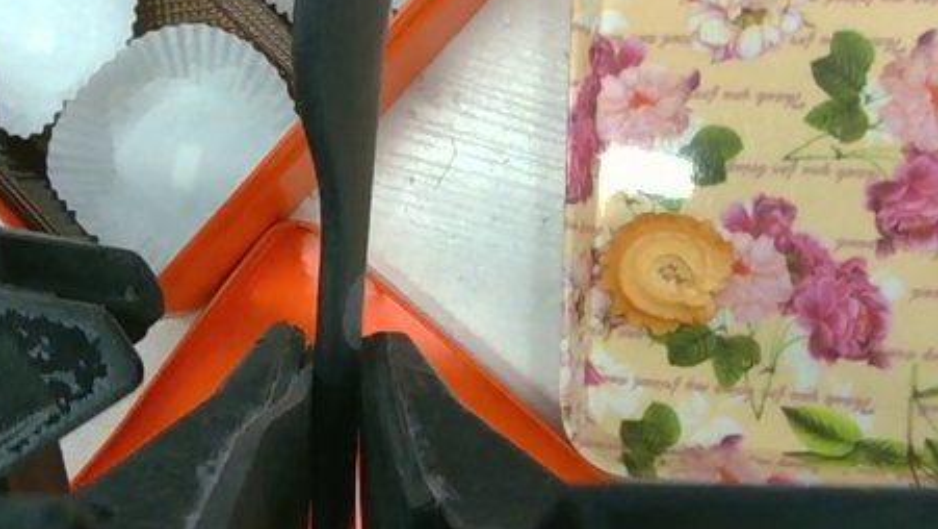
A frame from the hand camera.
Q: With pixel x increasing to the right, is the orange flower-shaped cookie's x-coordinate minus the image centre's x negative or positive?
A: Positive.
Q: If each half of the frame held a separate inventory, which half's inventory, left or right, would contain the floral tray at (864, 71)?
A: Right.
